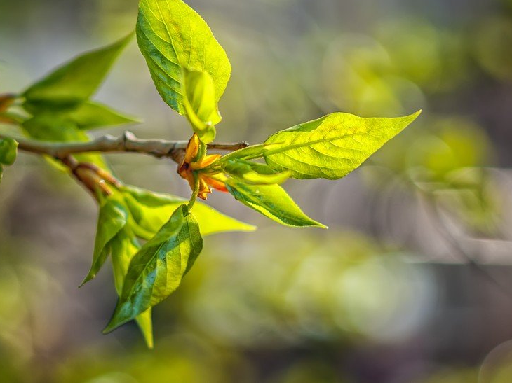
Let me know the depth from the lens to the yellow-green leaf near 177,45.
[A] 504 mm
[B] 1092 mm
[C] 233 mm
[C] 233 mm

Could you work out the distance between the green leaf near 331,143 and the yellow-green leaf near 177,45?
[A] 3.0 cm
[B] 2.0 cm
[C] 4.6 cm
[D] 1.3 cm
[C] 4.6 cm

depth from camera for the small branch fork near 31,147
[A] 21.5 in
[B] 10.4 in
[B] 10.4 in

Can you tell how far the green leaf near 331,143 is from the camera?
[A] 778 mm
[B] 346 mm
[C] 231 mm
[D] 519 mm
[C] 231 mm

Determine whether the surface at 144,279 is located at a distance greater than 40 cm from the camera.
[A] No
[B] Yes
[A] No

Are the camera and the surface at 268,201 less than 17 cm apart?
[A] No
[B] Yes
[A] No

